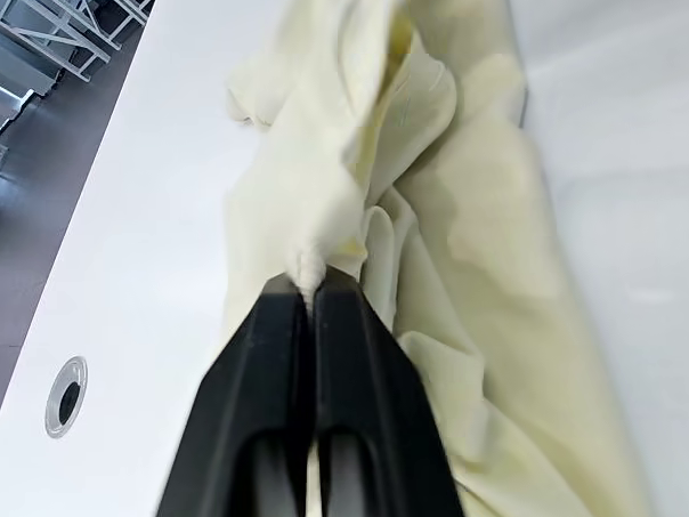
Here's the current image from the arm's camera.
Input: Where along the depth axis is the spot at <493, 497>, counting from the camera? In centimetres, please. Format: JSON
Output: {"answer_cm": 9.3}
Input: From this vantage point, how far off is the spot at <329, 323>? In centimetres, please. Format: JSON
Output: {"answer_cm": 6.6}
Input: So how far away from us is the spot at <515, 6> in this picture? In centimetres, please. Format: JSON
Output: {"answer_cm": 17.2}
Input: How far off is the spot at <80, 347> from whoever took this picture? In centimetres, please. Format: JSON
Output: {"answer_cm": 31.1}
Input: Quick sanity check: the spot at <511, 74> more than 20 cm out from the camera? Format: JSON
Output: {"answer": false}
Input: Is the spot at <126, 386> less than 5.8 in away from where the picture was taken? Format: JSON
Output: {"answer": false}
